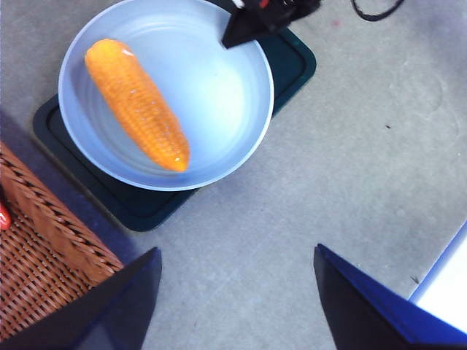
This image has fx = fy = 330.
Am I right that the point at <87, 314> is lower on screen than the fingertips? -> yes
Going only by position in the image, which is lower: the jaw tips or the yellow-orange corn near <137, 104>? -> the jaw tips
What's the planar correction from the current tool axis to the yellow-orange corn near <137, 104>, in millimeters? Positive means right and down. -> -91, -27
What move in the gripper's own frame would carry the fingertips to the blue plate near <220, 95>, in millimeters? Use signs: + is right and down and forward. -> -22, -26, 261
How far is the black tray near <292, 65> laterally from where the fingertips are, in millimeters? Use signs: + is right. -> 59
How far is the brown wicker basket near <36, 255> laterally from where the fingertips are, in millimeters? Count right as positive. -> -183
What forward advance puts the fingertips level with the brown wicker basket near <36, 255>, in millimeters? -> 150
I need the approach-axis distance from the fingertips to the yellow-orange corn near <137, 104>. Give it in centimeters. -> 19.4
